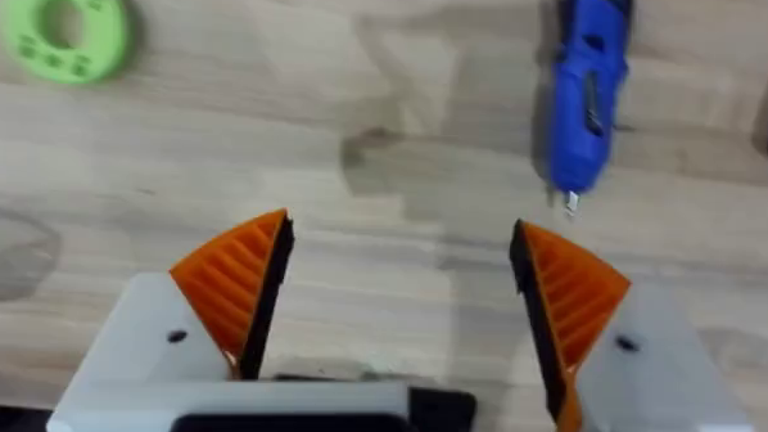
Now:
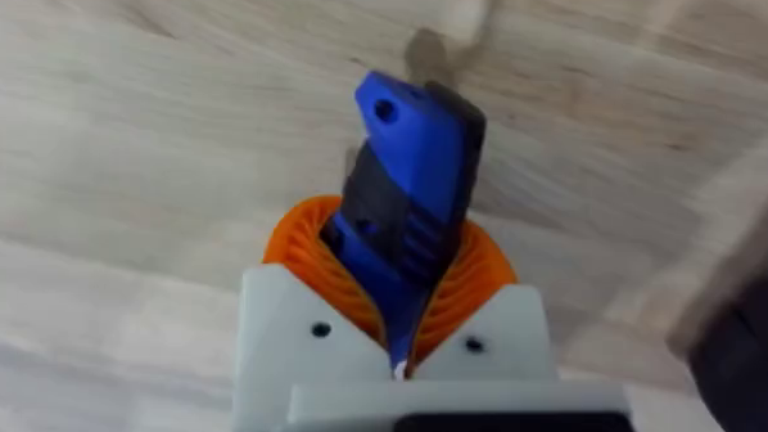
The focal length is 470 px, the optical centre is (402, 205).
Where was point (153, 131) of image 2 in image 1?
[417, 35]
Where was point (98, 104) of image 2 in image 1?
[386, 22]
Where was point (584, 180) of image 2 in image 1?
[676, 28]
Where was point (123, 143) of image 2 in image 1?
[397, 46]
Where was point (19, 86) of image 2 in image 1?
[341, 17]
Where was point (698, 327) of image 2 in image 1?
[766, 128]
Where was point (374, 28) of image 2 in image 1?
out of view
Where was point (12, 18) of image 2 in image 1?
out of view
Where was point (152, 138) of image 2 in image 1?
[416, 39]
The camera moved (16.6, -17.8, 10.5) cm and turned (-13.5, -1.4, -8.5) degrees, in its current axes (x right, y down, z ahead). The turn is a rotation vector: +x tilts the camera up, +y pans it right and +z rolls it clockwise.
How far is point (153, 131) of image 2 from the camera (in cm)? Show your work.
In image 1: (417, 35)
Lens distortion: small
With the camera's turn undone = (417, 35) rotated by (13.5, 1.4, 8.5) degrees = (468, -99)
Disparity in x = 468 - 153 = 315 px
Pixels from centre = 468 - 402 = 66 px
Depth = (focal length * move right - pixels from centre * move ahead) / disparity = (470 * 16.6 - 66 * 10.5) / 315 = (7802 - 693) / 315 = 7109 / 315 = 22.6 cm
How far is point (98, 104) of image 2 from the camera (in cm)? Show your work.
In image 1: (386, 22)
Lens distortion: small
With the camera's turn undone = (386, 22) rotated by (13.5, 1.4, 8.5) degrees = (436, -121)
Disparity in x = 436 - 98 = 338 px
Pixels from centre = 436 - 402 = 34 px
Depth = (focal length * move right - pixels from centre * move ahead) / disparity = (470 * 16.6 - 34 * 10.5) / 338 = (7802 - 357) / 338 = 7445 / 338 = 22.0 cm
